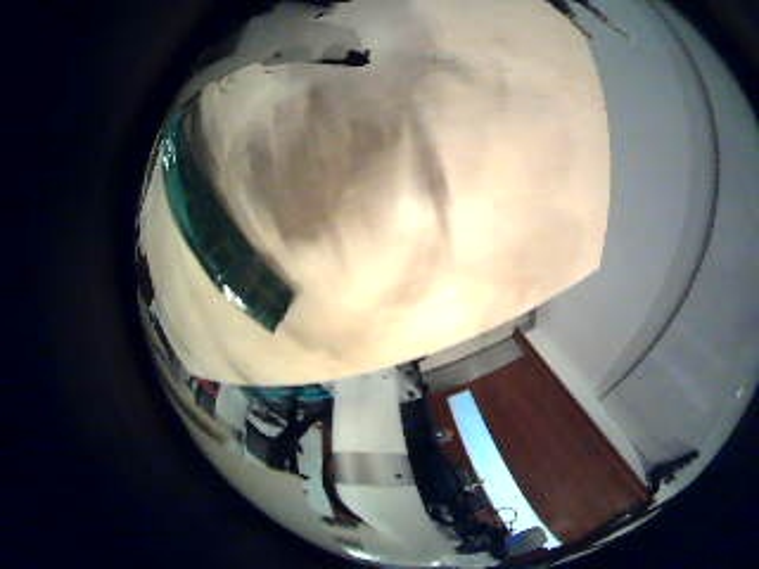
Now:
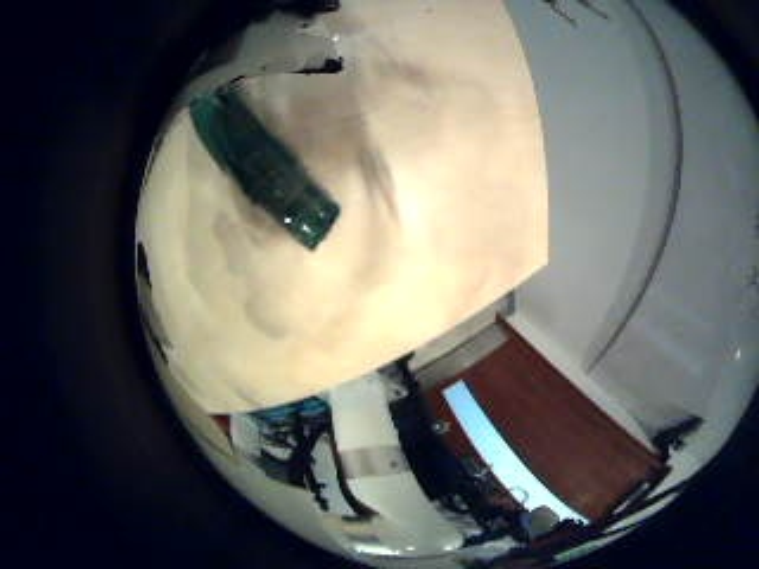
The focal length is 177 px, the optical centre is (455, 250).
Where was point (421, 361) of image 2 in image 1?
[432, 364]
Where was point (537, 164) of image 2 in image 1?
[602, 159]
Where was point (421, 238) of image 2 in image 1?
[486, 212]
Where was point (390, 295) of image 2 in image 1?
[437, 277]
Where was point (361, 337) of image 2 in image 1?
[391, 325]
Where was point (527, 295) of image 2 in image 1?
[549, 313]
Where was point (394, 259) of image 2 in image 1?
[452, 232]
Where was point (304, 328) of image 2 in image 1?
[323, 303]
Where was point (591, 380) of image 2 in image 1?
[602, 407]
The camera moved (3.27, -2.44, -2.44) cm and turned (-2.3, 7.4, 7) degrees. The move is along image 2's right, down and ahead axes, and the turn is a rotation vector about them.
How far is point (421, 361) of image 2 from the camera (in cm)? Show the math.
Match in image 1: (432, 364)
Lens distortion: too large to triangulate
Depth ≈ 138.9 cm
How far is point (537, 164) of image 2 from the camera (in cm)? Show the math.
Match in image 1: (602, 159)
Lens distortion: too large to triangulate
Depth ≈ 18.5 cm
